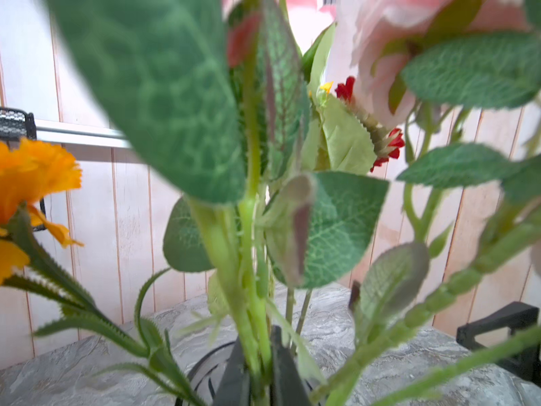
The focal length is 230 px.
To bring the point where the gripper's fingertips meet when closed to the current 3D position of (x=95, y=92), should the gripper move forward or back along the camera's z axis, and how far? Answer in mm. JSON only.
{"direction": "back", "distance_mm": 61}

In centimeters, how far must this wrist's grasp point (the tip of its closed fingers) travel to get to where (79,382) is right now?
45.2

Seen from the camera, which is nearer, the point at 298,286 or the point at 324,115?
the point at 298,286

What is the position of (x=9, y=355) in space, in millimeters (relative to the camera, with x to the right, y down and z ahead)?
(-445, 243, 360)

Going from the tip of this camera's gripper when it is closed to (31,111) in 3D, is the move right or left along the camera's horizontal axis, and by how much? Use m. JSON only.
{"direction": "left", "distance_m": 0.374}

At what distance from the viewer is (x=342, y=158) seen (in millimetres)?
205

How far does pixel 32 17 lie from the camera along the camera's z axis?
332 mm

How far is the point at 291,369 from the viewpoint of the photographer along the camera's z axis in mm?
68

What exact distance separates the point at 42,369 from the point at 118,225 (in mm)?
250

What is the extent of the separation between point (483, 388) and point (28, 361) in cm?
80.2

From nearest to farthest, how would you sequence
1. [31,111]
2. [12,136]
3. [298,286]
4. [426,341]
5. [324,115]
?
1. [298,286]
2. [324,115]
3. [12,136]
4. [31,111]
5. [426,341]

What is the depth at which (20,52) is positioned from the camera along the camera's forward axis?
1.076ft

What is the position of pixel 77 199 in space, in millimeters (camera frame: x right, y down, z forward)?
(-354, -7, 399)

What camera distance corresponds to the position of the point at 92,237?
0.422m

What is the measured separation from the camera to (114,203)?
0.440m

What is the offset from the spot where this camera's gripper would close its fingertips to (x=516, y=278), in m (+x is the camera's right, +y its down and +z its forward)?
(0.551, 0.105, 0.434)

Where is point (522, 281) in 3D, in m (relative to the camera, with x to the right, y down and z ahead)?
(0.553, 0.162, 0.522)

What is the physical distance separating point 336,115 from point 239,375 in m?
0.196

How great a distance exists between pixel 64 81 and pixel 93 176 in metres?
0.152

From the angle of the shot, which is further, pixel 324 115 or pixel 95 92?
pixel 324 115

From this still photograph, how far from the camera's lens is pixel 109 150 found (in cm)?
42.5

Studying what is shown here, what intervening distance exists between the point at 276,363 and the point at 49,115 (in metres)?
0.500

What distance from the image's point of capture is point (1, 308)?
1.139ft

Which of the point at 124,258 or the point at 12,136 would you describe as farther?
the point at 124,258

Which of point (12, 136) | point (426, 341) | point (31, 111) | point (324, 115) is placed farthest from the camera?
point (426, 341)

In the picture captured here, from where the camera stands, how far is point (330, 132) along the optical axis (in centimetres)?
20.4

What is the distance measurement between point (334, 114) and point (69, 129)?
0.417 m
